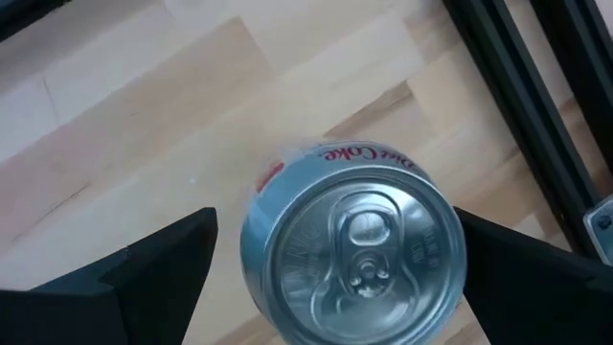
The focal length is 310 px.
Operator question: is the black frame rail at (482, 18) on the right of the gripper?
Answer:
yes
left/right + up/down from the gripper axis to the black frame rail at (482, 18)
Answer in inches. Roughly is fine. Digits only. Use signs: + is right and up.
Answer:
4, 3
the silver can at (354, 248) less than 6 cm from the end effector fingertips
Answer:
yes
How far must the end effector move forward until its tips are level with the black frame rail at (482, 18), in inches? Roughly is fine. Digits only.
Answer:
5
